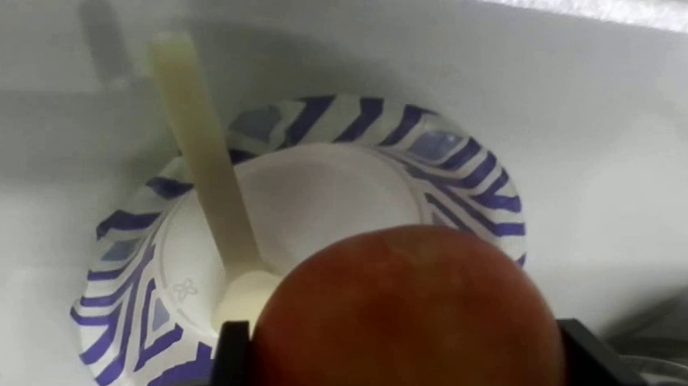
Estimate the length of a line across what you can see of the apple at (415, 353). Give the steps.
Actual size ≈ 6.9 cm
Edge pixels: (253, 360), (562, 347)
Size in the image = √((562 − 253)² + (360 − 347)²) = 309 px
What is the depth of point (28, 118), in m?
0.17
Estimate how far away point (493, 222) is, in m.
0.19
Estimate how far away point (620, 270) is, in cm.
27.1
